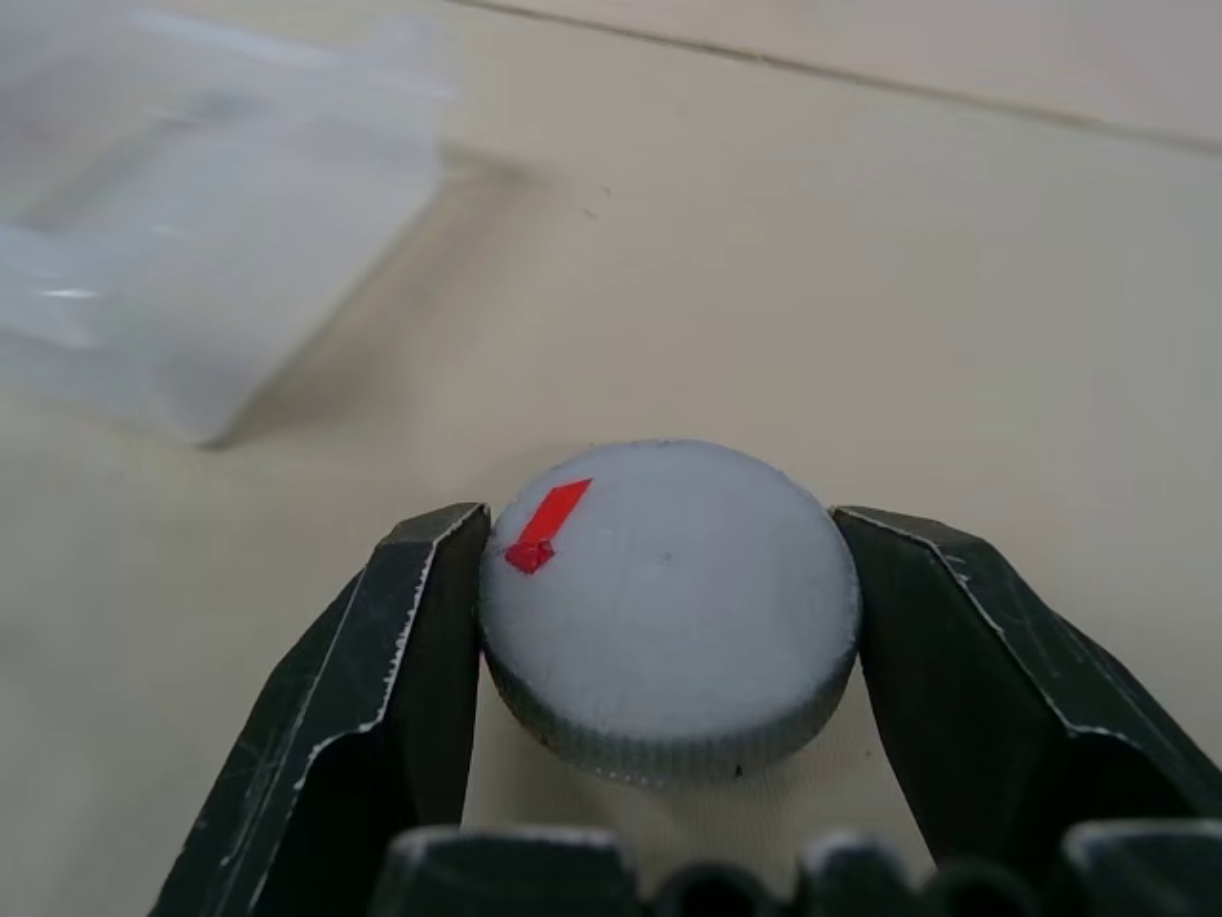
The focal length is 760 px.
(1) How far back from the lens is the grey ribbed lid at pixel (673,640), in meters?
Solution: About 0.083 meters.
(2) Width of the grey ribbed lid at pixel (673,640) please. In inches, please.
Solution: About 1.7 inches.
